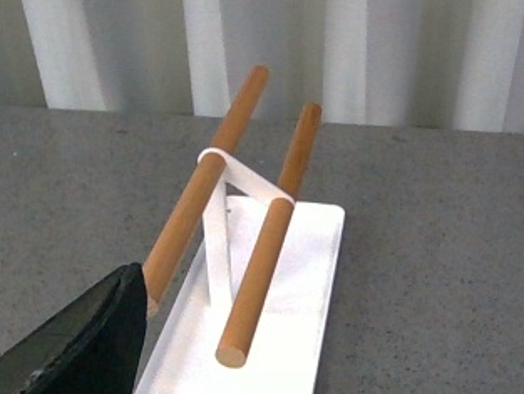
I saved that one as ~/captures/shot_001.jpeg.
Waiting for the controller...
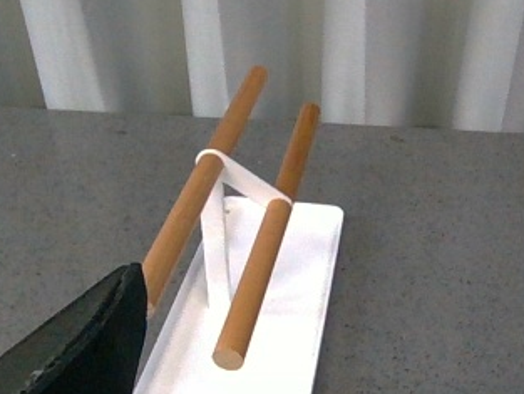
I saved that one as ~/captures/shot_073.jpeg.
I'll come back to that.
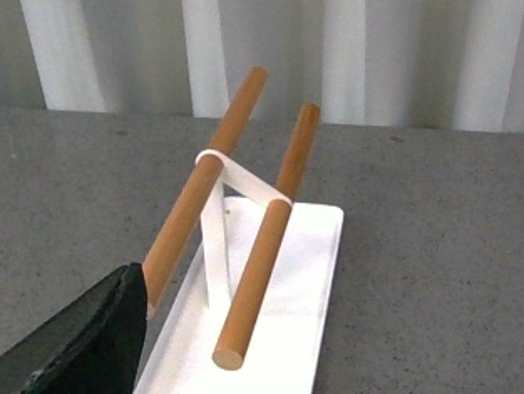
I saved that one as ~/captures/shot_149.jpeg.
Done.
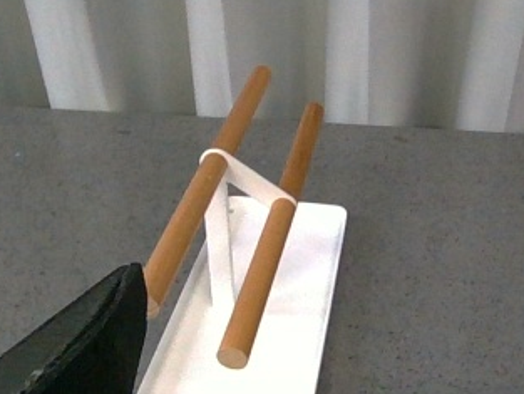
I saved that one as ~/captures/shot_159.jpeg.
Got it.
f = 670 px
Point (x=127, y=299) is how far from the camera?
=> 9.7 centimeters
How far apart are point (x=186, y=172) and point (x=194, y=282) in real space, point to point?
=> 15.8 centimeters
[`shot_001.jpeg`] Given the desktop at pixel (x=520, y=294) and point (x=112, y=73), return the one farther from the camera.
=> point (x=112, y=73)
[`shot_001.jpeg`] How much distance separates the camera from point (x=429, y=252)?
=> 53.4 centimeters
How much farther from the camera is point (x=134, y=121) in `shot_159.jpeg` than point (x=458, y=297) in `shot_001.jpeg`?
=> 23.8 centimeters
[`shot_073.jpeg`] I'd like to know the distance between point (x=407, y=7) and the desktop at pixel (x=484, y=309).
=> 30.0 centimeters
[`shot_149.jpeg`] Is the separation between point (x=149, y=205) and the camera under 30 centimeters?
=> no
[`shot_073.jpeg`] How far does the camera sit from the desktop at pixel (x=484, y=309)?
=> 47.8 centimeters
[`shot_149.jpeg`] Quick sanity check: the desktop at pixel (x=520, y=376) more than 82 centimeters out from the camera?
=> no
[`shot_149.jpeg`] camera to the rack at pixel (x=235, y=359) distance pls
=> 31.6 centimeters
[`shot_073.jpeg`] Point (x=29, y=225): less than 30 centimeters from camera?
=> no
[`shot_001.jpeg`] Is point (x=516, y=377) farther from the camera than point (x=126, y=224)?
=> no
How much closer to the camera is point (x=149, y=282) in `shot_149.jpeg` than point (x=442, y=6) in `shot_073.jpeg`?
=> 31.9 centimeters
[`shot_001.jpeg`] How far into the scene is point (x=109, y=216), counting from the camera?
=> 59.0 centimeters
